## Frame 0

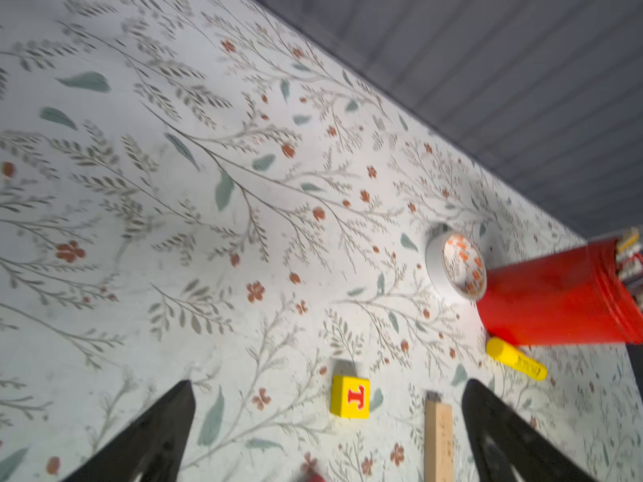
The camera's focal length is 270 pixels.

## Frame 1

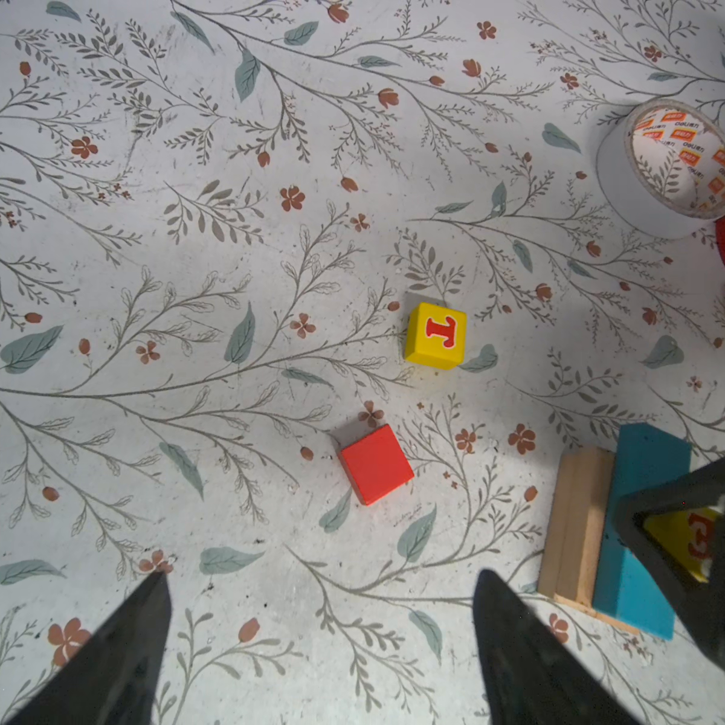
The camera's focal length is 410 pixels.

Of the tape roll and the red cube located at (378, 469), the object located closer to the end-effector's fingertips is the red cube.
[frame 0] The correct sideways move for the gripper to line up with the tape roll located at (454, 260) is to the right.
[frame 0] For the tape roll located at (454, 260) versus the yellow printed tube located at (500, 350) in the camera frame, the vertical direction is up.
